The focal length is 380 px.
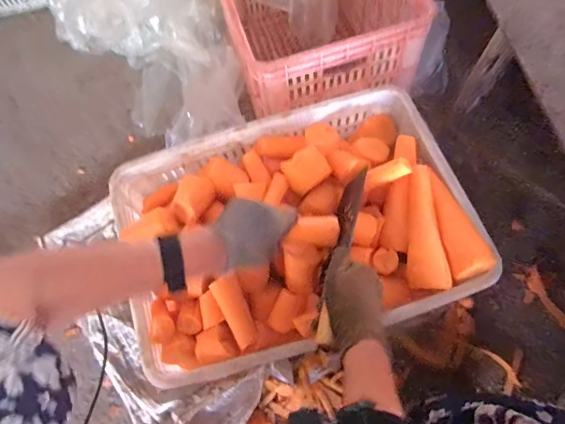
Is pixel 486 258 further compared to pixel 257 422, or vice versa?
pixel 257 422

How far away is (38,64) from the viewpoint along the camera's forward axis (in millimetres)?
1104

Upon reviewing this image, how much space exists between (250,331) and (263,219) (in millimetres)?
160

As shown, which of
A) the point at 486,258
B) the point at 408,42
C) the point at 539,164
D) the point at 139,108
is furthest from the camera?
the point at 139,108

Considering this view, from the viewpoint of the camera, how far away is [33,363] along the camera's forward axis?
281 mm

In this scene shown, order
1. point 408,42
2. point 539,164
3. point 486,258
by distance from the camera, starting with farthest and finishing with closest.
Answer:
point 539,164 > point 408,42 > point 486,258

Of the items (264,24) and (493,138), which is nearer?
(493,138)

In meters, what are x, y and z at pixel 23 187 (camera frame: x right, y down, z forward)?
(-0.630, -0.059, 0.934)

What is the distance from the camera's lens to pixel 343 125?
69.4 centimetres

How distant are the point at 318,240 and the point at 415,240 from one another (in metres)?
0.134

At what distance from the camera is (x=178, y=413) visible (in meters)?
0.716

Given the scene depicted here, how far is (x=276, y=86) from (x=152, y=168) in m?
0.263

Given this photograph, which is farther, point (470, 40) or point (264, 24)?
point (264, 24)

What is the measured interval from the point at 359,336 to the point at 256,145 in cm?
38.0

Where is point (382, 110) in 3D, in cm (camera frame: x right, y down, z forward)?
(17.7, -17.9, 67.8)

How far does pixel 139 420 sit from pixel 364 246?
0.556m

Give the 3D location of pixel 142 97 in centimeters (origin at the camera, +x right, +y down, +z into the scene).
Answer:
(-37.3, -30.4, 102.3)

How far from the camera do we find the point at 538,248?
79.8 cm

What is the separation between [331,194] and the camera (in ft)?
2.031

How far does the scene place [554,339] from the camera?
70.8 centimetres

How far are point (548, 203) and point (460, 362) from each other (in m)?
0.378

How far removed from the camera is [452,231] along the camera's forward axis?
0.519 m

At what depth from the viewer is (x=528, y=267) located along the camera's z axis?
791 millimetres
